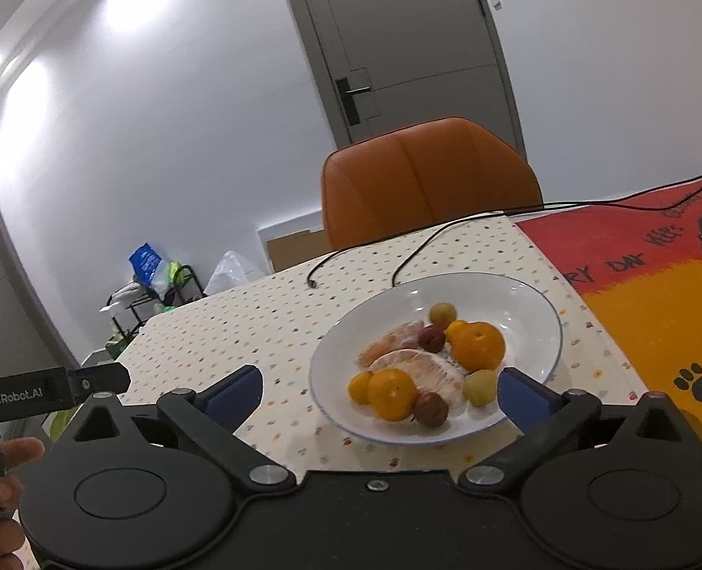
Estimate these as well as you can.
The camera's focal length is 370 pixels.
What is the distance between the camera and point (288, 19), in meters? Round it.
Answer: 1.36 meters
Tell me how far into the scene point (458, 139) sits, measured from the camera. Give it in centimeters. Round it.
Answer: 71 centimeters
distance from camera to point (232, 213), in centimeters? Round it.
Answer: 179 centimeters
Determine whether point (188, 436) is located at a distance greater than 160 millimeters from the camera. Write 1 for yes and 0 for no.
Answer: 0
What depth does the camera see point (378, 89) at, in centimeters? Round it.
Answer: 149 centimeters
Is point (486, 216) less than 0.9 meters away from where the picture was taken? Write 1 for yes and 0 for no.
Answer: 1
